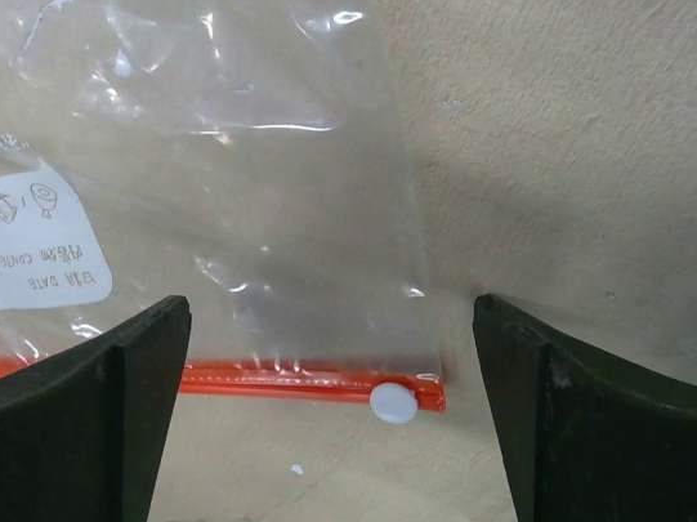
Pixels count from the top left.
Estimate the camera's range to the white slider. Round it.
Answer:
It's about 17 cm away.
